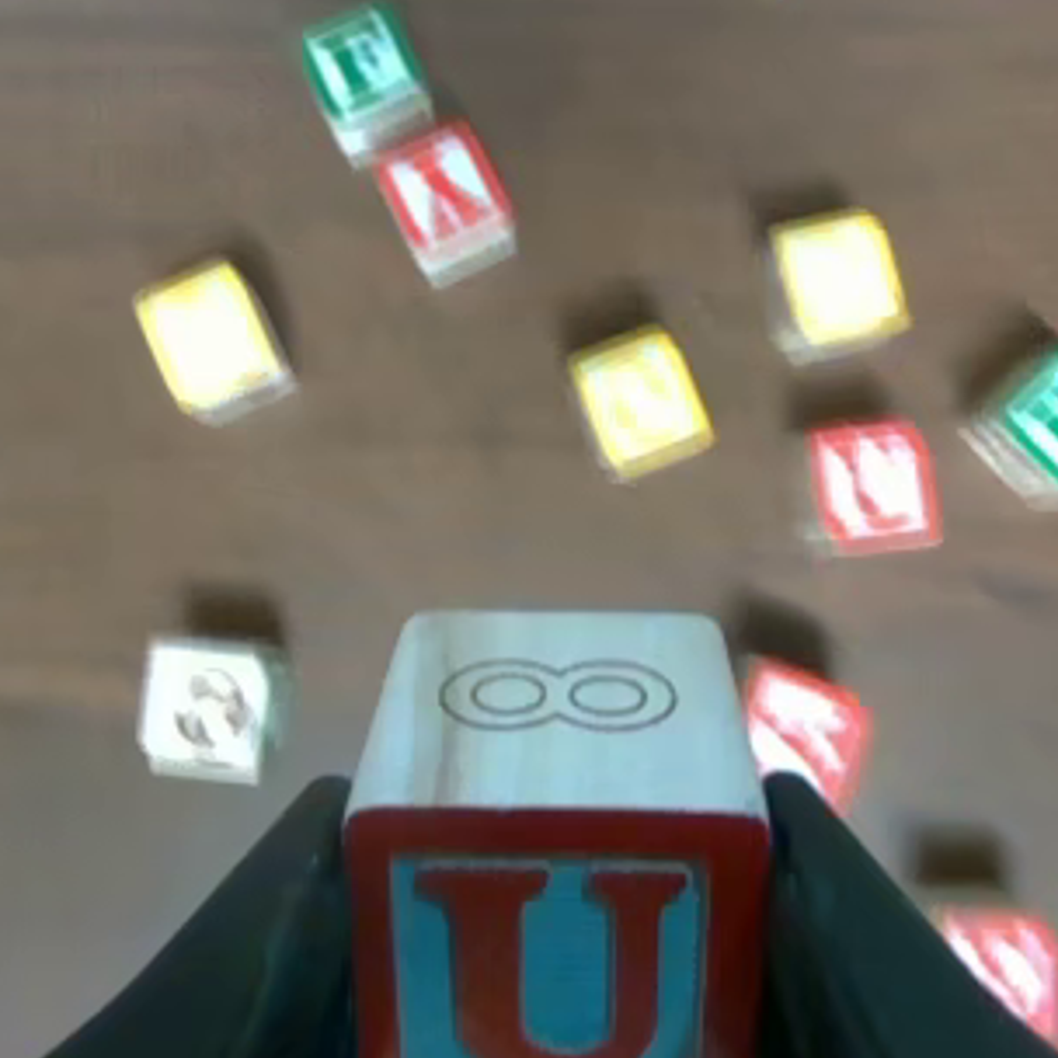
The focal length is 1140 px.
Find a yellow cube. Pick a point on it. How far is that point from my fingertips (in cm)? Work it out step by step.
Where the fingertips would meet: pixel (523, 843), depth: about 9.5 cm
Yellow cube: pixel (631, 377), depth: about 32.2 cm
Forward = object depth - fingertip depth = 32.2 - 9.5 = 22.7 cm
Right of the fingertips: about 2.9 cm
Down from the fingertips: about -5.2 cm
Distance = sqrt(forward^2 + right^2 + down^2) = sqrt(22.7^2 + 2.9^2 + (-5.2)^2) = 23.5 cm
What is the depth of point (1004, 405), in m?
0.325
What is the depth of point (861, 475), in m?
0.318
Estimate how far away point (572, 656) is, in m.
0.098
